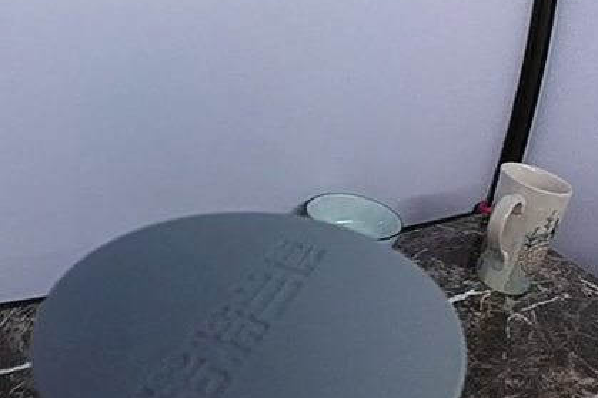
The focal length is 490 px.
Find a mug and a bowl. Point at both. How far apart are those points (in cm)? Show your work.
Mug: pixel (533, 197), depth ≈ 45.5 cm
Bowl: pixel (371, 218), depth ≈ 57.0 cm
Gap across the image ≈ 15.7 cm
Depth gap = 57.0 - 45.5 = 11.5 cm
Straight-line distance = √(gap across the image² + depth gap²) = √(15.7² + 11.5²) = 19.5 cm
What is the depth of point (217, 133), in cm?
49.3
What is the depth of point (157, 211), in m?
0.498
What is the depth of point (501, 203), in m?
0.457
